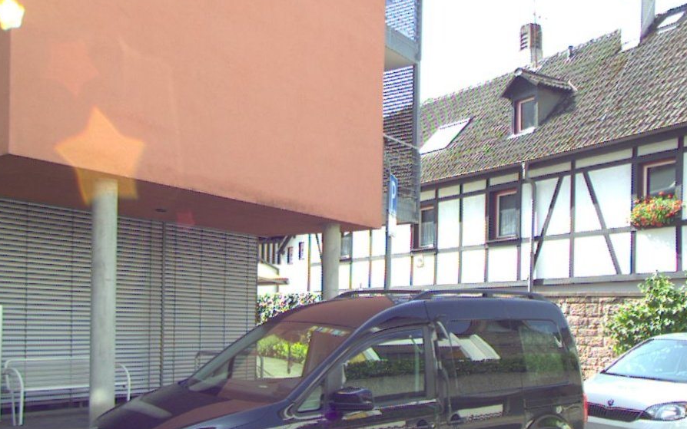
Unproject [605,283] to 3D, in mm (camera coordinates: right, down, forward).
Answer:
(5701, 1519, 17400)

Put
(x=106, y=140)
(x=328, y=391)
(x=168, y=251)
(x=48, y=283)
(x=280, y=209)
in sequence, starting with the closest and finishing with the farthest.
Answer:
(x=328, y=391) → (x=106, y=140) → (x=48, y=283) → (x=280, y=209) → (x=168, y=251)

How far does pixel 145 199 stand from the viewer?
1058 cm

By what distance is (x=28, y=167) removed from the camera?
8247 millimetres

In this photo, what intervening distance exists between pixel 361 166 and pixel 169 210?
342cm

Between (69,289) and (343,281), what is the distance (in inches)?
591

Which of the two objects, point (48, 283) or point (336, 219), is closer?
point (48, 283)

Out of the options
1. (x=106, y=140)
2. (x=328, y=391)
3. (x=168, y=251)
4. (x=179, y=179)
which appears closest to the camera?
(x=328, y=391)

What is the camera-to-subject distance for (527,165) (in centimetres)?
1945

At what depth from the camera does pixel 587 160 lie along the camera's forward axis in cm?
1816

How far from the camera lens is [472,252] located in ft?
67.9

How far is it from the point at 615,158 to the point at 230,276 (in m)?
8.96

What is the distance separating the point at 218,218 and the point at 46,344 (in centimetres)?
353

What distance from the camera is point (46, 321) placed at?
10.5 m

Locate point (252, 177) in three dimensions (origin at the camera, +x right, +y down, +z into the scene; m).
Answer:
(-1.30, -0.49, 10.68)

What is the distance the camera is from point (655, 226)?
54.3 feet

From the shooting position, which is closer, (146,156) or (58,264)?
(146,156)

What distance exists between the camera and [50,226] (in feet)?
35.2

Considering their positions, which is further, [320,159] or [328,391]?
[320,159]

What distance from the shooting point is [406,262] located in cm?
2273

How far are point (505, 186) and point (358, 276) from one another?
6.31 metres

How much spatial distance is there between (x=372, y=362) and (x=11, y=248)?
19.0 ft

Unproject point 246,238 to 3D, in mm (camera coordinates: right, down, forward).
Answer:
(-1894, 442, 14455)
